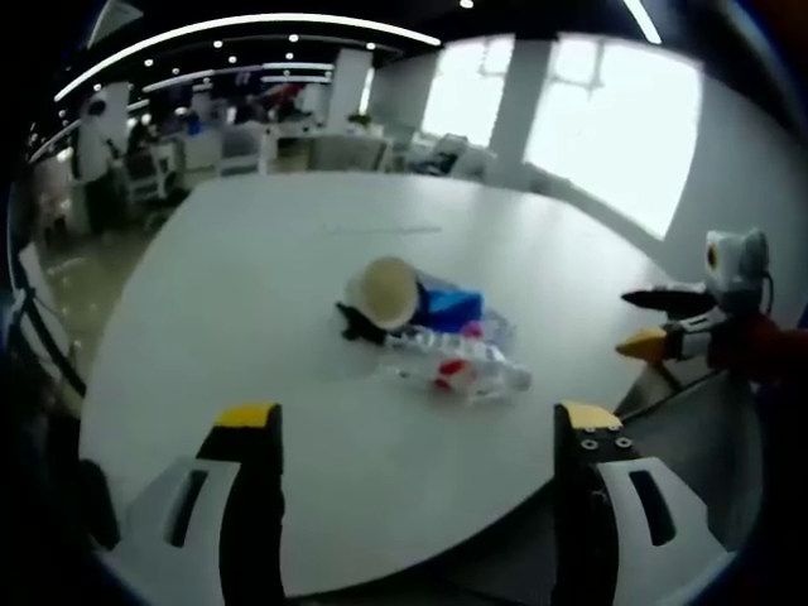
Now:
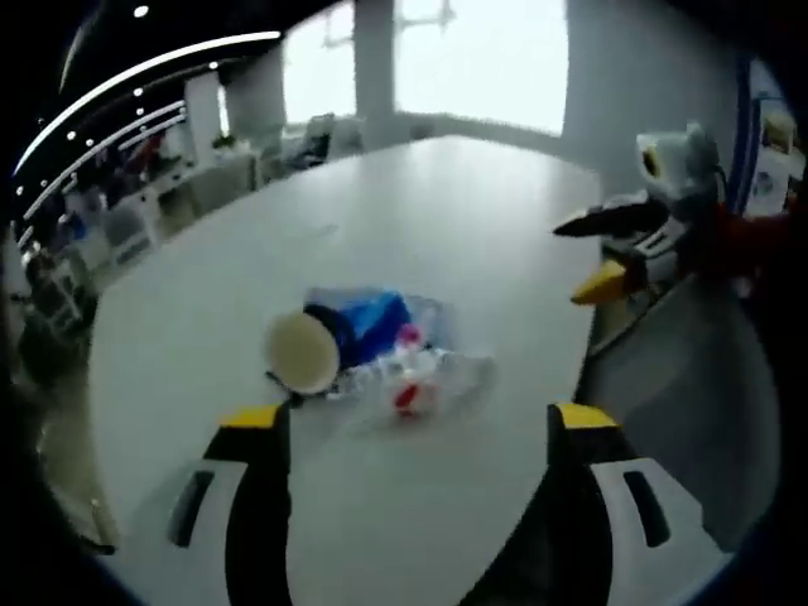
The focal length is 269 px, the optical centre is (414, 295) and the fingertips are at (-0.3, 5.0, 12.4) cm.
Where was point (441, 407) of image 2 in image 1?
[475, 396]
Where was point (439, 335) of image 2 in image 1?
[497, 342]
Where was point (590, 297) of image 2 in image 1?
[632, 349]
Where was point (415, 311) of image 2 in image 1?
[485, 315]
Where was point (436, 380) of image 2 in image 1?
[481, 368]
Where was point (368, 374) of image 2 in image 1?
[429, 335]
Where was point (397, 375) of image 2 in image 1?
[452, 348]
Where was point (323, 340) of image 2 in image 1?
[411, 290]
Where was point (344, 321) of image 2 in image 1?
[425, 293]
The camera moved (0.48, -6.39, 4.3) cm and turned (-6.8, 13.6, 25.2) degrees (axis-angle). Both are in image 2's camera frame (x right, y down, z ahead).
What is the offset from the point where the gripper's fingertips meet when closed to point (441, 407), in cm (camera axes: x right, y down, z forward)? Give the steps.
Same point in image 1: (475, 396)
Lens distortion: small
Corrected for the turn = (475, 396) rotated by (6.8, -13.6, -25.2) degrees = (439, 339)
Parallax in y = 339 - 407 = -68 px
Pixels from centre = 339 - 295 = 44 px
Depth = (focal length * move down - pixels from centre * move ahead) / parallax = (269 * (-6.39) - 44 * 4.3) / (-68) = (-1718.91 - 189.2) / (-68) = -1908.11 / (-68) = 28.1 cm
Right of the camera ~ 3.0 cm
Down from the camera ~ 12.5 cm
Offset = (right, down, depth) - fingertips = (3.0, 12.5, 28.1) - (-0.3, 5.0, 12.4) = (3.3, 7.5, 15.7) cm
If I closed now, would that point be between the fingertips? no
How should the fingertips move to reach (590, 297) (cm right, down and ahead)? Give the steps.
Same point in image 1: (632, 349)
Lens distortion: too large to triangulate
Depth by eye ~ 20.3 cm
Right of the camera ~ 15.7 cm
Down from the camera ~ 0.2 cm
Offset = (right, down, depth) - fingertips = (15.7, 0.2, 20.3) - (-0.3, 5.0, 12.4) = (16.0, -4.8, 7.9) cm
If I closed now, would that point be between the fingertips? no
